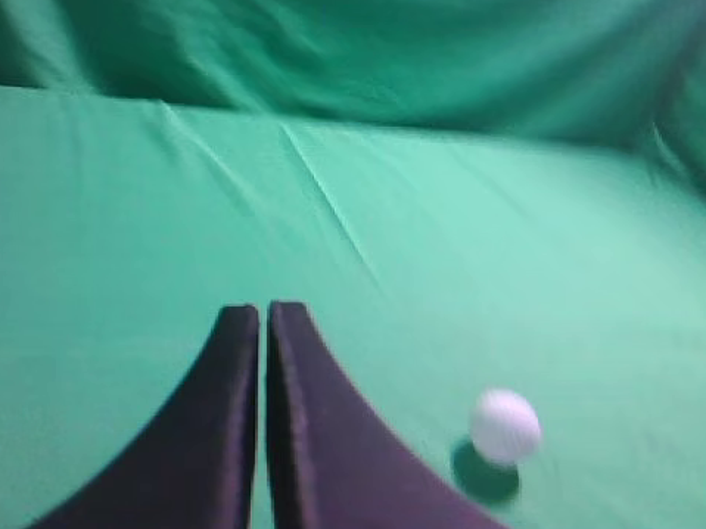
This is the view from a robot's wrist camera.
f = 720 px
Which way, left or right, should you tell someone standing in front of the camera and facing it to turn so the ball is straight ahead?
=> left
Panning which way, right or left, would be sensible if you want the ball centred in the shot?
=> right
